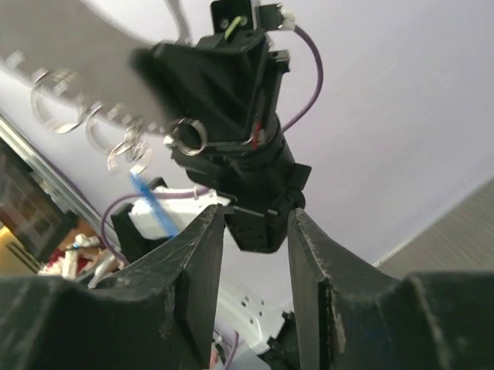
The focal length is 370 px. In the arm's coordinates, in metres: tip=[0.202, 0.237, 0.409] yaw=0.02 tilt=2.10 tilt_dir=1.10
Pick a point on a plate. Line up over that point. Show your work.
Plate: pixel (66, 38)
Going straight down, the gripper lands: below the image
Offset right in the image ≈ -0.016 m
Offset up in the image ≈ 0.013 m
Image right, in the arm's axes = (cos(yaw), sin(yaw)) = (cos(0.02), sin(0.02)) = (1.000, 0.020)
Image up, in the arm's axes = (-sin(yaw), cos(yaw)) = (-0.020, 1.000)
Move = offset right × image right + offset up × image up = -0.016 × (1.000, 0.020) + 0.013 × (-0.020, 1.000) = (-0.016, 0.013) m
Target = tip + move = (0.202, 0.237) + (-0.016, 0.013) = (0.186, 0.250) m
Distance to move = √((-0.016)² + 0.013²) = 0.021 m
Lined up to begin with (within 0.02 m)? 0.021 ≥ 0.02, so no
